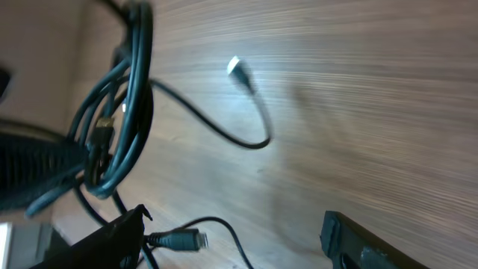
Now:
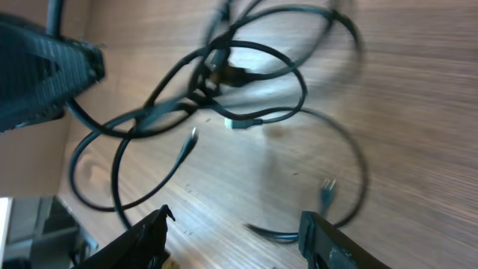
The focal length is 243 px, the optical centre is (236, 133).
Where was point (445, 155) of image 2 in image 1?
[354, 153]
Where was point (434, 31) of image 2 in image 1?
[338, 51]
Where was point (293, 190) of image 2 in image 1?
[245, 194]
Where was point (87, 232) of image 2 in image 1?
hidden
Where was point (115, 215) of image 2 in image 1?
hidden
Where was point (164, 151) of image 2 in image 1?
[142, 168]
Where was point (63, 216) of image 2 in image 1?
[63, 244]
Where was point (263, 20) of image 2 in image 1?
[215, 49]
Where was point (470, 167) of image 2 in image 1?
[372, 161]
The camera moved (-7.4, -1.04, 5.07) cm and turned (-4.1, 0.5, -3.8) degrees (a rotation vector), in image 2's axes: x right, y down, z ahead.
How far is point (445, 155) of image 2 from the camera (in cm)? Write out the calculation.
Same point in image 1: (354, 153)
Lens distortion: small
Without the rotation = (354, 153) rotated by (4.1, -0.5, 3.8) degrees = (350, 143)
Disparity in x = 350 - 445 = -95 px
Pixels from centre = 350 - 236 = 114 px
Depth = (focal length * move right - pixels from centre * move ahead) / disparity = (243 * (-7.4) - 114 * 5.07) / (-95) = (-1798.2 - 577.98) / (-95) = -2376.18 / (-95) = 25.0 cm
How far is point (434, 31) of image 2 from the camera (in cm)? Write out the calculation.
Same point in image 1: (338, 51)
Lens distortion: small
Without the rotation = (338, 51) rotated by (4.1, -0.5, 3.8) degrees = (344, 39)
Disparity in x = 344 - 434 = -90 px
Pixels from centre = 344 - 236 = 108 px
Depth = (focal length * move right - pixels from centre * move ahead) / disparity = (243 * (-7.4) - 108 * 5.07) / (-90) = (-1798.2 - 547.56) / (-90) = -2345.76 / (-90) = 26.1 cm
